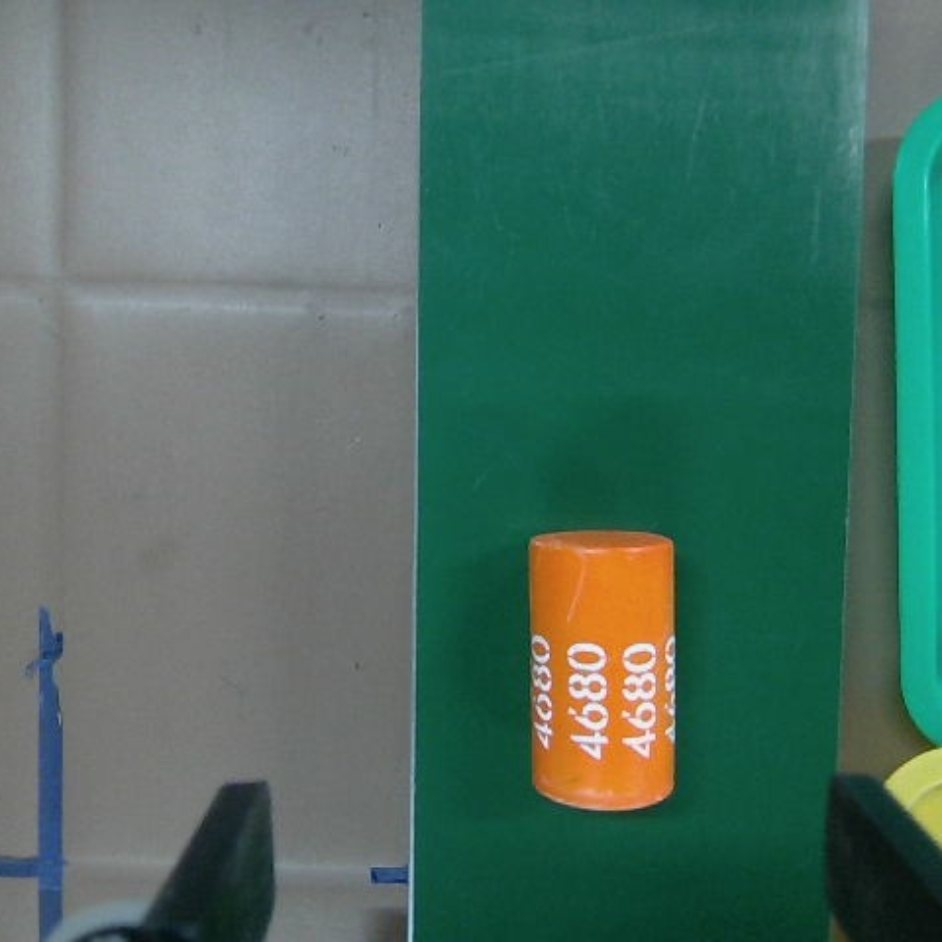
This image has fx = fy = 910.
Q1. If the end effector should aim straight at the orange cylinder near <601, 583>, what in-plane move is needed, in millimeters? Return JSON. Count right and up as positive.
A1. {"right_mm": 25, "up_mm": 14}

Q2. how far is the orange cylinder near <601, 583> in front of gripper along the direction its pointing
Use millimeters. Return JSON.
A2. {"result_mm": 113}

